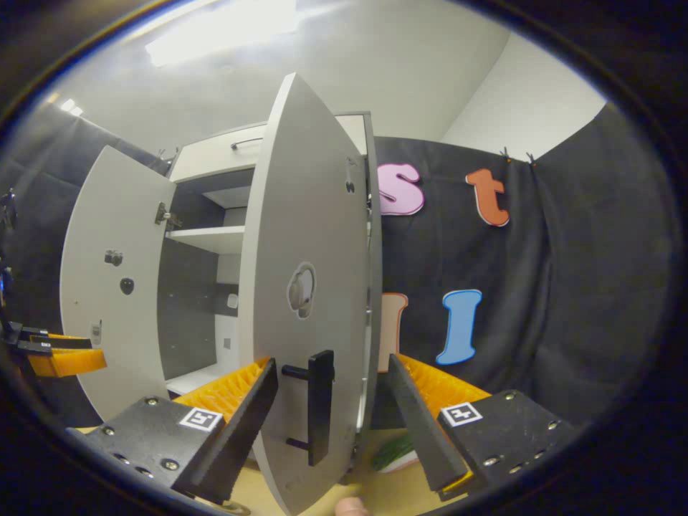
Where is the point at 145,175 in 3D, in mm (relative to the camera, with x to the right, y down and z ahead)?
(-447, -220, 346)

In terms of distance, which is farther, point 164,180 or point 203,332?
point 203,332

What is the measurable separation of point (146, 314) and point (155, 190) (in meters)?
0.334

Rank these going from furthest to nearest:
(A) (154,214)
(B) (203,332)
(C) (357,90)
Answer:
(C) (357,90)
(B) (203,332)
(A) (154,214)

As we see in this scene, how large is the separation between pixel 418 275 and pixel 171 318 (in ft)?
2.470

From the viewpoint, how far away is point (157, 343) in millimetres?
379

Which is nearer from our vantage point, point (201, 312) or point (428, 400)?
point (428, 400)

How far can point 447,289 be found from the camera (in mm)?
708

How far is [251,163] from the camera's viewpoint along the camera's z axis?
438mm

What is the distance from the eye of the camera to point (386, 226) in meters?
0.750

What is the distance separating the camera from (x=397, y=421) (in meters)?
0.662

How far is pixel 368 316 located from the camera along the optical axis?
0.354 metres

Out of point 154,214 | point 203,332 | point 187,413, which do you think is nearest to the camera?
point 187,413

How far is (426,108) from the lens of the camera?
121.3 cm

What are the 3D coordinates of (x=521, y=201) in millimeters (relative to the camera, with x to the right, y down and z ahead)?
(728, -266, 707)

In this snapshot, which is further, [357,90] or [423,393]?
[357,90]

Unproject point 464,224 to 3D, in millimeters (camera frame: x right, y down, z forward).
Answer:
(423, -134, 723)

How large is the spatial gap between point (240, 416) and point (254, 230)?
0.124 m

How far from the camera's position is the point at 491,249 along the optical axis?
703 millimetres

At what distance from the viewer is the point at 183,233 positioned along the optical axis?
0.458 m

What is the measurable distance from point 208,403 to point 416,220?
77.0 cm

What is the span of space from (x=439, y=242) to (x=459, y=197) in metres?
0.214

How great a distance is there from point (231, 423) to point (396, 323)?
70.9cm
